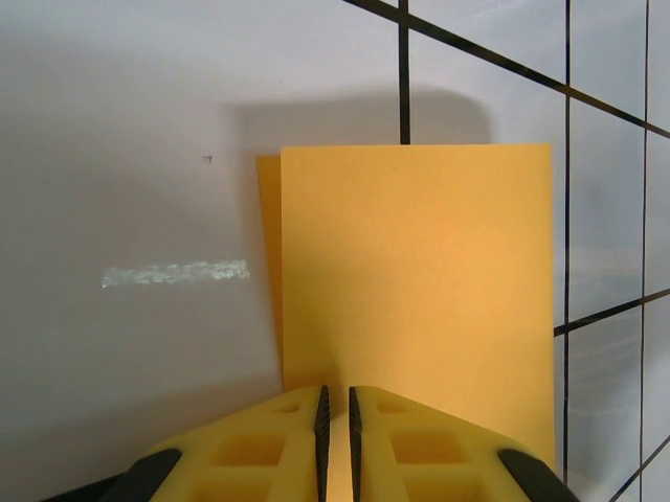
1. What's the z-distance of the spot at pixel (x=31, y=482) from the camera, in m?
About 0.063 m from the camera.
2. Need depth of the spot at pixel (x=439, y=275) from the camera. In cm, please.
Roughly 10.8 cm from the viewpoint.
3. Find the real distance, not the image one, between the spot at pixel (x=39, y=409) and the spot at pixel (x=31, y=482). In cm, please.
It comes to 1.1 cm.
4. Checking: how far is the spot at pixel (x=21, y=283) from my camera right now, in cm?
About 6.2 cm from the camera.
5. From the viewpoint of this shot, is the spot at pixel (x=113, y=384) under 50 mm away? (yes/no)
No.
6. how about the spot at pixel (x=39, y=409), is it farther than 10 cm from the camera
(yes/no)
No.
